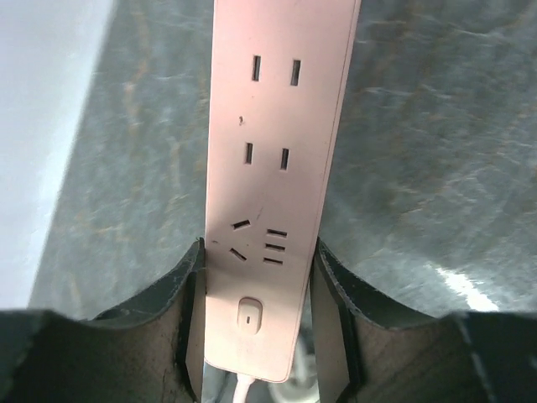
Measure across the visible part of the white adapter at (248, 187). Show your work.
True size ≈ 4.2 cm
Endpoints: (207, 185), (325, 191)
Size in the image = √((325 - 207)² + (191 - 185)²) = 118 px
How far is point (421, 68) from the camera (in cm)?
14.0
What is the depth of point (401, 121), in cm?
15.0
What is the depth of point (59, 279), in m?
0.429
